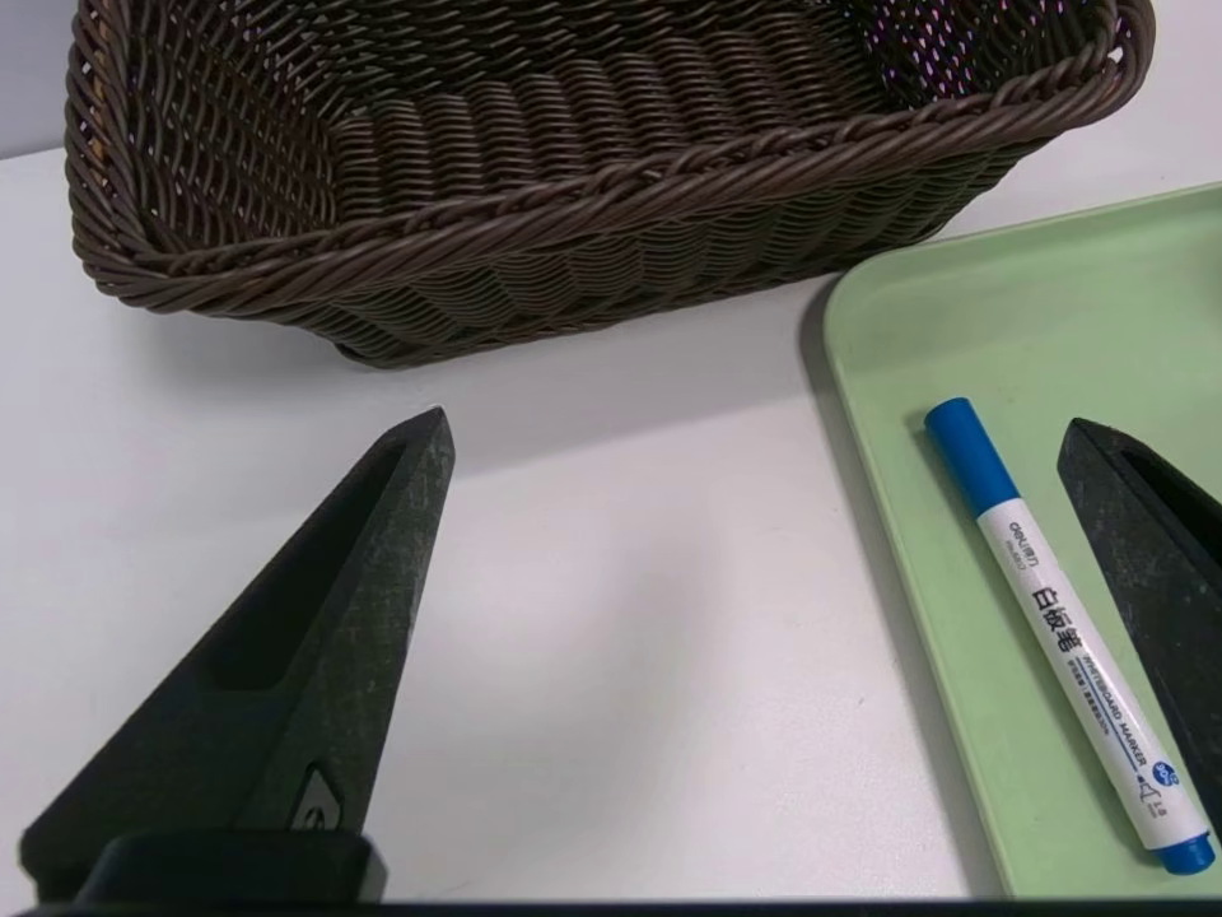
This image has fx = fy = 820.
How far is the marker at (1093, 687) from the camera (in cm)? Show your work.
Real size ≈ 14.4 cm
Opposite edges: (938, 408), (1196, 872)
Apparent size = √((1196 - 938)² + (872 - 408)²) = 531 px
Distance from the camera = focal length · real size / apparent size = 820 · 14.4 / 531 = 22.2 cm
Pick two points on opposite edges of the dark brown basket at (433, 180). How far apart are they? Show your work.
Real size ≈ 26.8 cm
Opposite edges: (70, 183), (994, 183)
Apparent size = 994 - 70 = 924 px
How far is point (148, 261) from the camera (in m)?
0.206
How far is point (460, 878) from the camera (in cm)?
23.1
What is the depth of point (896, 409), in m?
0.283
